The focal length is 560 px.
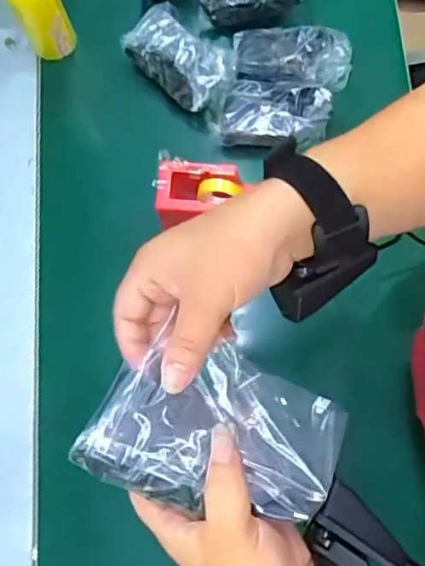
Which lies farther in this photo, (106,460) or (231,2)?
(231,2)

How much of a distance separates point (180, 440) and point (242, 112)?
37.7 centimetres

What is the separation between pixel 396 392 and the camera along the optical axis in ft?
1.836

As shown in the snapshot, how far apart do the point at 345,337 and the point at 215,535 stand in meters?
0.311

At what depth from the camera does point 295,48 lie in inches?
22.90

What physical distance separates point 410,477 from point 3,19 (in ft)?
2.093

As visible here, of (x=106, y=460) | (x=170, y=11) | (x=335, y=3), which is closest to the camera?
(x=106, y=460)

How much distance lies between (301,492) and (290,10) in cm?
53.1

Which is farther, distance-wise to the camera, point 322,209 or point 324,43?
point 324,43

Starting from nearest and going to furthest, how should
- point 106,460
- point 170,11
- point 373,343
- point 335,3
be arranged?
point 106,460, point 373,343, point 170,11, point 335,3

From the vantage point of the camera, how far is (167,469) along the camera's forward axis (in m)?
0.287

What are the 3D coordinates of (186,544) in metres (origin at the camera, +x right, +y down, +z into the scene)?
(-0.013, 0.141, 0.298)

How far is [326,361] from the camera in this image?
1.845 ft

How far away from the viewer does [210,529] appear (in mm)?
295

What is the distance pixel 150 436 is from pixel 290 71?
42.5 cm

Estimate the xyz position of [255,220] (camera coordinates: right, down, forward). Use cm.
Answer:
(2.2, -3.2, 28.7)

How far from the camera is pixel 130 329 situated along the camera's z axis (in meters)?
0.313

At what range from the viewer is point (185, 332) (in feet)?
0.943

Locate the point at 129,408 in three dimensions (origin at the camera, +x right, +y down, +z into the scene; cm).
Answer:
(-4.3, 6.6, 29.4)

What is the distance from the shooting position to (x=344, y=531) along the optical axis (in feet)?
1.037

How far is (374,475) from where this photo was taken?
0.529 meters

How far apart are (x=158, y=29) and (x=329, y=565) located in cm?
53.5

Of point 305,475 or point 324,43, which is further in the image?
point 324,43
